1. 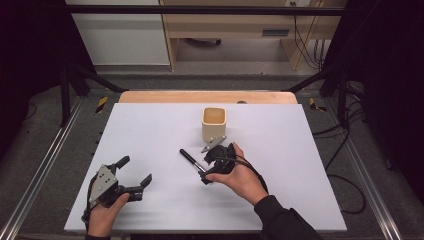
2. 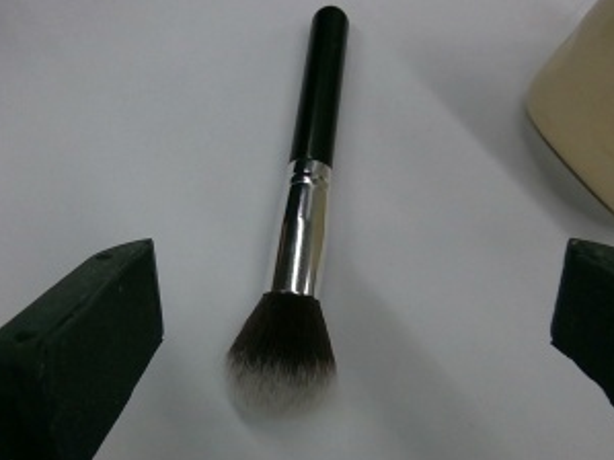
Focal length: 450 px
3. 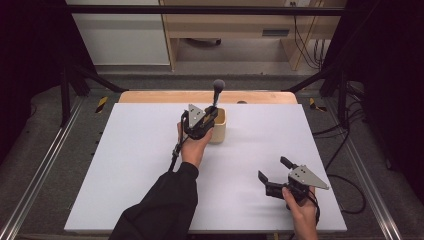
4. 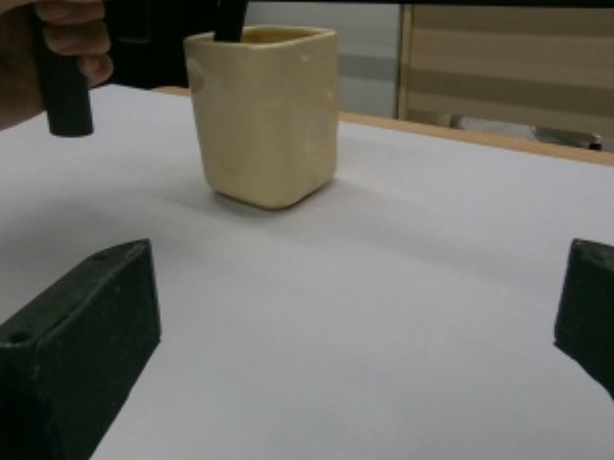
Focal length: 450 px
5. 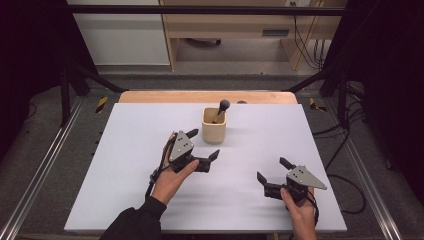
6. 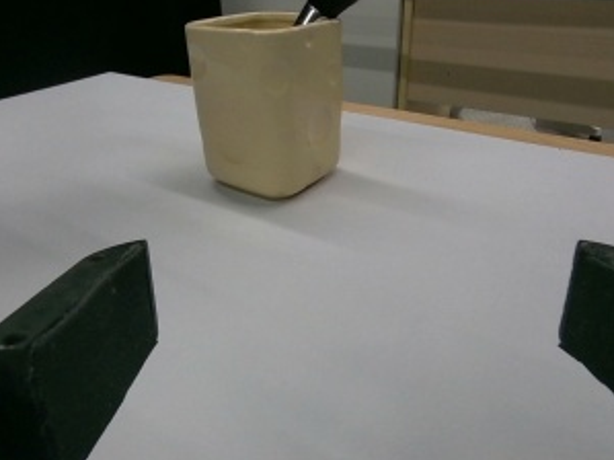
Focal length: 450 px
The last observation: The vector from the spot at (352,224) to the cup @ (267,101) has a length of 9.0 cm.
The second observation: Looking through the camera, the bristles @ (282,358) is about 13.4 cm away.
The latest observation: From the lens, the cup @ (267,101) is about 26.5 cm away.
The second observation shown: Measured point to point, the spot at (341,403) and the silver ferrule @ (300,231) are 6.1 cm apart.
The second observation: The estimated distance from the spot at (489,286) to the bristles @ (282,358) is 8.7 cm.
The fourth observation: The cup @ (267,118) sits 27.1 cm from the camera.
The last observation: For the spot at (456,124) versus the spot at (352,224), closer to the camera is the spot at (352,224).
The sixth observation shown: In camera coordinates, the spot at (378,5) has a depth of 139.4 cm.
